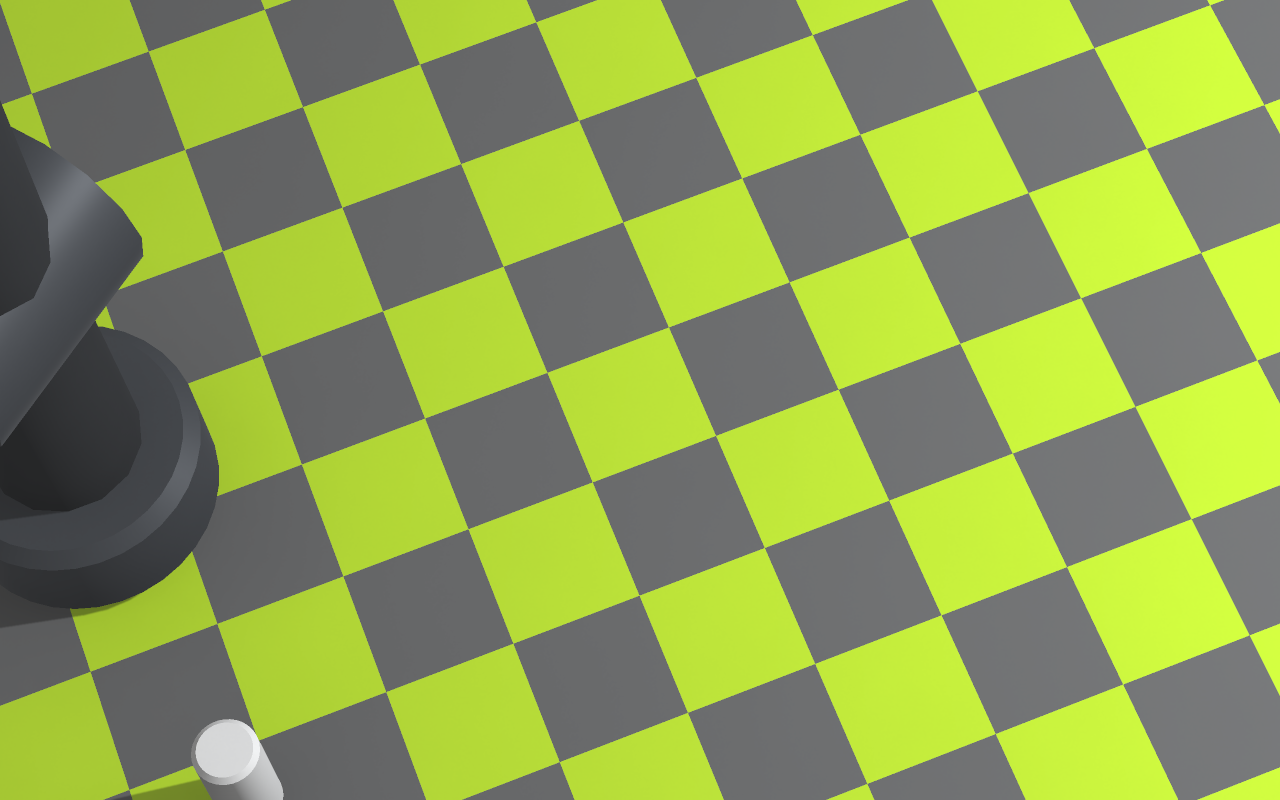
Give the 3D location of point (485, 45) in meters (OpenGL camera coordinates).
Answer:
(-0.046, 0.105, -1.021)

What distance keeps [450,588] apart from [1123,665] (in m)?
0.184

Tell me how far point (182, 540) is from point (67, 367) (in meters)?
0.090

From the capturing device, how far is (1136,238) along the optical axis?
38.44 inches

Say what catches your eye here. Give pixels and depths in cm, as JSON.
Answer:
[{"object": "cylinder", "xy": [234, 763], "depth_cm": 88.7}]

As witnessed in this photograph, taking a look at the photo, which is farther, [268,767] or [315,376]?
[315,376]

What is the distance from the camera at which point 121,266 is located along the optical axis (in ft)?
2.799

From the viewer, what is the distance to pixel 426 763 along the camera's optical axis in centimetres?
92.4

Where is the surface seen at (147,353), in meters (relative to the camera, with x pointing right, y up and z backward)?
(-0.135, 0.013, -0.945)

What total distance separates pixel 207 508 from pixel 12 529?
56mm

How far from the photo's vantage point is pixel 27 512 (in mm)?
927

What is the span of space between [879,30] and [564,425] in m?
0.155

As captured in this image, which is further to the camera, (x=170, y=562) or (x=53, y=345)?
(x=170, y=562)

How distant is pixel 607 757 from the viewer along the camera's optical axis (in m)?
0.921

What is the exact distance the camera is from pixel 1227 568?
3.053 feet

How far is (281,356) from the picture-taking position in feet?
3.218

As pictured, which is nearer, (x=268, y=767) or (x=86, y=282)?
(x=86, y=282)

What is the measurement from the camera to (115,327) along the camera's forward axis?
0.989m
